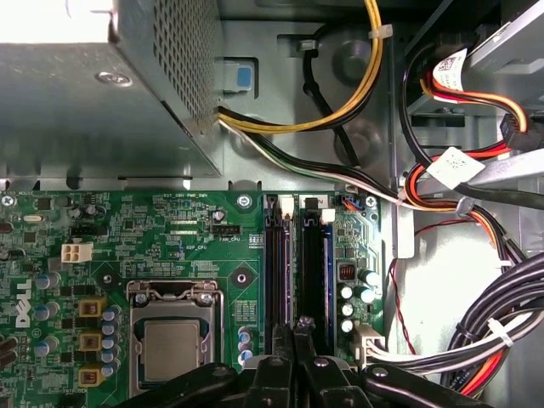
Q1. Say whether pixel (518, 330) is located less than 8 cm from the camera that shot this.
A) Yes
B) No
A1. B

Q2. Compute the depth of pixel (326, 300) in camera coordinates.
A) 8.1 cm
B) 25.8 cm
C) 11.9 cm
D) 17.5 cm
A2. D

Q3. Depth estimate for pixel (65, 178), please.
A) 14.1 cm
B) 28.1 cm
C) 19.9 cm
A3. C

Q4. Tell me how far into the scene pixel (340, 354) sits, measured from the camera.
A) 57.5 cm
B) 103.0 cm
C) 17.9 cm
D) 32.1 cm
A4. C

